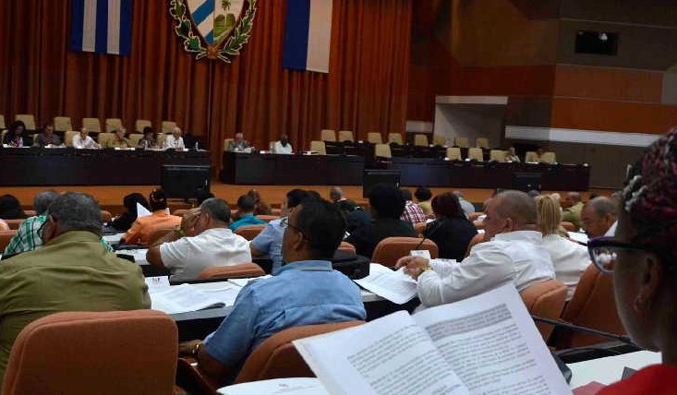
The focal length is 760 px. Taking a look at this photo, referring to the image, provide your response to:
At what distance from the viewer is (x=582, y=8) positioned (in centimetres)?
1665

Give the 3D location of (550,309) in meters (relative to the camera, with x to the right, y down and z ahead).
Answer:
(0.73, 0.39, 2.64)

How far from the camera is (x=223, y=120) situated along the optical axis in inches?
650

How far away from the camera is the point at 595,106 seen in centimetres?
1697

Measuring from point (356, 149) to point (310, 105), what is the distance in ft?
8.29

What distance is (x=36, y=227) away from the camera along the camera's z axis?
148 inches

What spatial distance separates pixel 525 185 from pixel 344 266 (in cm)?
1016

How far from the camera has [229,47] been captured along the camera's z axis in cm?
1608

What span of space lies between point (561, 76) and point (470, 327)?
16.5 metres

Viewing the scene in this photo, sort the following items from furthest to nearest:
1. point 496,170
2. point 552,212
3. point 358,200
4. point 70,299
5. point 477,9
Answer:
point 477,9 → point 496,170 → point 358,200 → point 552,212 → point 70,299

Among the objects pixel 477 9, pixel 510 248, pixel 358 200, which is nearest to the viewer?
pixel 510 248

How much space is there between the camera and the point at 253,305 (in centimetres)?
231

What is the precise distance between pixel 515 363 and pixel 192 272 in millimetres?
3060

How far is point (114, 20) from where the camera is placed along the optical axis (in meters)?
14.7

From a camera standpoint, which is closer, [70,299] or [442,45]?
[70,299]

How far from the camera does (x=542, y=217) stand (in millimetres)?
3837

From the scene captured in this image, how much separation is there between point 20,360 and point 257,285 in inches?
28.3

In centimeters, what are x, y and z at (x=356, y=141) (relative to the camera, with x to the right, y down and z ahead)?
(40, -122, 1667)

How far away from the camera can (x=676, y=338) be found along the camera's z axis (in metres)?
0.72

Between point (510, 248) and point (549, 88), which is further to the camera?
point (549, 88)

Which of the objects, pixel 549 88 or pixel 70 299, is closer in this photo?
pixel 70 299

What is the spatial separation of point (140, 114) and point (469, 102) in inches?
304

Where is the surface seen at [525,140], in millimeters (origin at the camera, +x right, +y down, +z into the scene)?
(4287, -1300, 17447)
